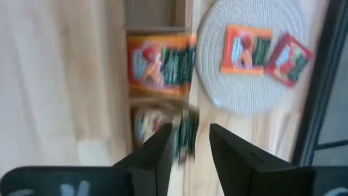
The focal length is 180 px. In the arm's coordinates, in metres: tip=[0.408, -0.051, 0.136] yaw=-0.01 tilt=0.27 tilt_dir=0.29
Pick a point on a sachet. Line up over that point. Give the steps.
Sachet: at (185, 133)
Going straight down, the gripper lands at: (160, 90)
Error right in the image ~ 0.025 m
Error up in the image ~ -0.050 m
Image right, in the arm's axes = (cos(yaw), sin(yaw)) = (cos(-0.01), sin(-0.01)) = (1.000, -0.010)
Image up, in the arm's axes = (-sin(yaw), cos(yaw)) = (0.010, 1.000)
Move = error right * image right + error up * image up = 0.025 * (1.000, -0.010) + (-0.050) * (0.010, 1.000) = (0.025, -0.050) m
New position = tip + move = (0.408, -0.051) + (0.025, -0.050) = (0.433, -0.101) m
Length of the move = sqrt(0.025**2 + (-0.050)**2) = 0.056 m
Already lined up (within 0.02 m)? 0.056 >= 0.02, so no
